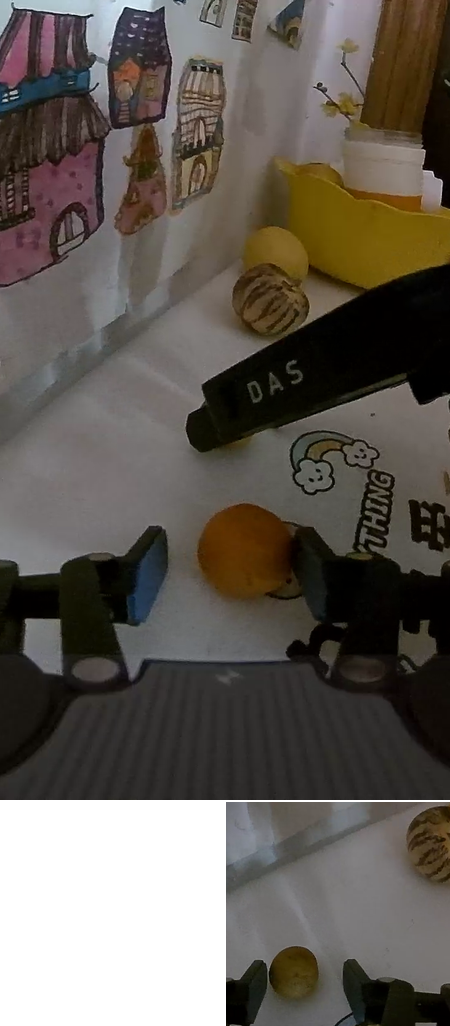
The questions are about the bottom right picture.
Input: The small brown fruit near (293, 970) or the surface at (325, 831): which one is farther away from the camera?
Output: the surface at (325, 831)
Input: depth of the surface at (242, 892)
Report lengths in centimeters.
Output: about 20.7 cm
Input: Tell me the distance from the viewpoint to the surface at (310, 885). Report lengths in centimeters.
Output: about 21.0 cm
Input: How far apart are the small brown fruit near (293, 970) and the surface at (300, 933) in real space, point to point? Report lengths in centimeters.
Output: about 4.0 cm
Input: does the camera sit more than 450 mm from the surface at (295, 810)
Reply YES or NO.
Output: NO
